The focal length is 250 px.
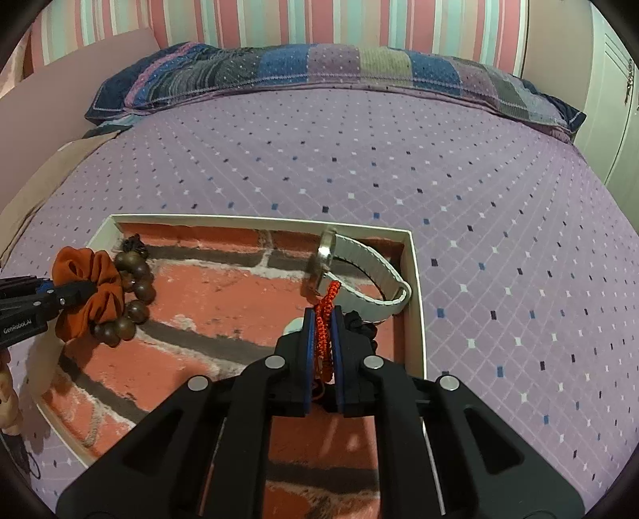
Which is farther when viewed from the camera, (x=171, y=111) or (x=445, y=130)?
(x=171, y=111)

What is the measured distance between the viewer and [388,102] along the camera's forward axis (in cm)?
53.2

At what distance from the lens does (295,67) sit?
0.608 m

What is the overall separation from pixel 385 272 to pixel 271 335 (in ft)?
0.314

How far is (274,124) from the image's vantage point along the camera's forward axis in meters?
0.424

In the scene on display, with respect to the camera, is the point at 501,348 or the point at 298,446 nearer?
the point at 298,446

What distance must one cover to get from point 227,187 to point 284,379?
26.8cm

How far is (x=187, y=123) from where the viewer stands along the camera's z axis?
50.8cm

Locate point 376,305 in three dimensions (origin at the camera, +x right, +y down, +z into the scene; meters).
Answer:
(0.036, 0.032, 0.149)

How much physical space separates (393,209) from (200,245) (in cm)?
20.0

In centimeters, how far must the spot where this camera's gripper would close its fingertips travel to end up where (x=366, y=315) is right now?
3.8

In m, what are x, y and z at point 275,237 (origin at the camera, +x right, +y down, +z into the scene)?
(-0.037, -0.014, 0.210)

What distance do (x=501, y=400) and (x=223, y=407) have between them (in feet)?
0.613

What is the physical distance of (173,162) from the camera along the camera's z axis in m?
0.357

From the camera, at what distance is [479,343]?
153mm

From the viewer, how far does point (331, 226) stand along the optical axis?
0.194 m

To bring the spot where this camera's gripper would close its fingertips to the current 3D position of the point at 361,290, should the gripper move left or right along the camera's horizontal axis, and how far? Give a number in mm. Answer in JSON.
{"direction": "right", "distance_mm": 32}

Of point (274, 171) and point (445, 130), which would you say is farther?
point (445, 130)

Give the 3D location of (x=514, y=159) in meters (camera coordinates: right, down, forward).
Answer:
(0.399, -0.194, 0.358)

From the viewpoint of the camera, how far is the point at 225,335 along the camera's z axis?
16.7 centimetres

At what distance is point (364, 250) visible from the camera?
0.627 feet

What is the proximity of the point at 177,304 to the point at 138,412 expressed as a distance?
0.100m

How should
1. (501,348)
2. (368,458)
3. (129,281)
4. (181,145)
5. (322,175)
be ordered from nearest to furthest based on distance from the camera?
(368,458) < (501,348) < (129,281) < (322,175) < (181,145)

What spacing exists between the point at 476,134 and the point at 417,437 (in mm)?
589

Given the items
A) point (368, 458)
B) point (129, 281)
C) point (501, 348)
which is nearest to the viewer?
point (368, 458)

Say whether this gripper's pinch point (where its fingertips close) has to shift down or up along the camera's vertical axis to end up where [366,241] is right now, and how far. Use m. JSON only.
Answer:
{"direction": "up", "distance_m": 0.046}

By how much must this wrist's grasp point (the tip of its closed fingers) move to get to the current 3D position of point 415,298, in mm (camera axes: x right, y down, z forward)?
(62, -7, 22)
